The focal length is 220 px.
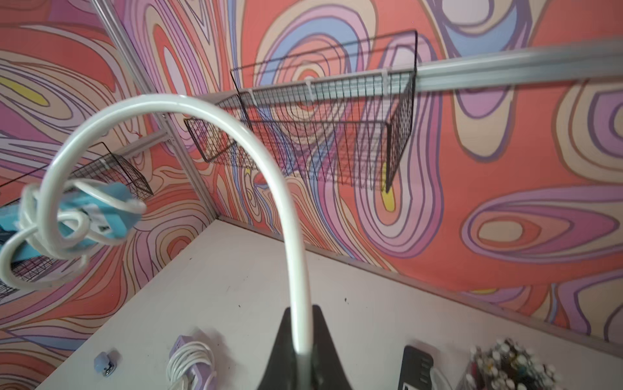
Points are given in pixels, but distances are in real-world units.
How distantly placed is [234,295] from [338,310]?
0.985 ft

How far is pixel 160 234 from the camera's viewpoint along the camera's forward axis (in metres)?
0.821

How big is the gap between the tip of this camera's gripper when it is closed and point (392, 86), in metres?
0.347

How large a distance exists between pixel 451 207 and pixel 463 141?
13.5 centimetres

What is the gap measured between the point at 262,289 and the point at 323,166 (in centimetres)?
36.9

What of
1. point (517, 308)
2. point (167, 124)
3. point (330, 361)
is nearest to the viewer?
point (330, 361)

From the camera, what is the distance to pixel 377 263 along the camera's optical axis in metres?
0.633

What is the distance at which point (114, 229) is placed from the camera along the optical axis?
236mm

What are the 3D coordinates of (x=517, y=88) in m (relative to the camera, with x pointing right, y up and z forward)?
(0.294, 0.134, 0.295)

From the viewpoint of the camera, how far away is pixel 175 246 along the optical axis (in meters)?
0.870

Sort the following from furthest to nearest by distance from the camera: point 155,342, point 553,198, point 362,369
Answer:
point 155,342 > point 362,369 > point 553,198

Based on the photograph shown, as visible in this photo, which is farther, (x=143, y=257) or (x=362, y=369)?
(x=143, y=257)

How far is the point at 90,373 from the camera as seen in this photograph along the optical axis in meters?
0.549

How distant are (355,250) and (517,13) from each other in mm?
543

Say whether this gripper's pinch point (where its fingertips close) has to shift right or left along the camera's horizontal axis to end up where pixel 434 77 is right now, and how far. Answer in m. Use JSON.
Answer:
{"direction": "right", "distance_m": 0.187}

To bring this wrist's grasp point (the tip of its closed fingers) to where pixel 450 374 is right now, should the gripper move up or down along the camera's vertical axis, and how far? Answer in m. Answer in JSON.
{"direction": "down", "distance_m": 0.263}

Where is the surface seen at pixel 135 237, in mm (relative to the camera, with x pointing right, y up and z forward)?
(-572, -139, 752)

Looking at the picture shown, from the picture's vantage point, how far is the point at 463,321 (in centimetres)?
46.7

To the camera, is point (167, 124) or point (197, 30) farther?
point (167, 124)

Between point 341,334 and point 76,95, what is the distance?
896 millimetres

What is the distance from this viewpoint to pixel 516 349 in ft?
0.883

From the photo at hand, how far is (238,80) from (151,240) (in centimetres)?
62.6

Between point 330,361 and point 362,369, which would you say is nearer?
point 330,361

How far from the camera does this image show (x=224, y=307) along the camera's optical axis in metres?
0.609

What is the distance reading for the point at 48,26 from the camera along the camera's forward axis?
0.536m

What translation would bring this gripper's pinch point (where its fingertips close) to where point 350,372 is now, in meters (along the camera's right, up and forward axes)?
(0.099, -0.282, 0.342)

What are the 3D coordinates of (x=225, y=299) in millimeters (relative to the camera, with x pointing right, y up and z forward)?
(-218, -282, 628)
